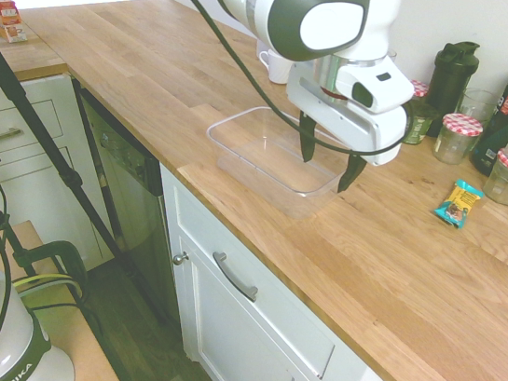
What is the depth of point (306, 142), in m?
0.58
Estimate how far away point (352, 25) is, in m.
0.36
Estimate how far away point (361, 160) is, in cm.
50.9
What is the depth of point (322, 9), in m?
0.33
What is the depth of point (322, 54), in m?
0.36
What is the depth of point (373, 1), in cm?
36.1
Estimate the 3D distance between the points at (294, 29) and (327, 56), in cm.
5.5
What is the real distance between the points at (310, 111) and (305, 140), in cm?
6.3
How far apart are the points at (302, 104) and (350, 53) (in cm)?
14.5
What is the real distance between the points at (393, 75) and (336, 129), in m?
0.10
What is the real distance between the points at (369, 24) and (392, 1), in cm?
3.2
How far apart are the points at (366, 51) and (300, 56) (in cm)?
9.5
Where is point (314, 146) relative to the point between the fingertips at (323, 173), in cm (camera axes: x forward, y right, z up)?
0.9, -1.4, 4.5
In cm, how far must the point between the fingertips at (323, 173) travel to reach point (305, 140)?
6.3
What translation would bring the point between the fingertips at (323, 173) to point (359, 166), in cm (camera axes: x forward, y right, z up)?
-7.1, 4.2, 1.1
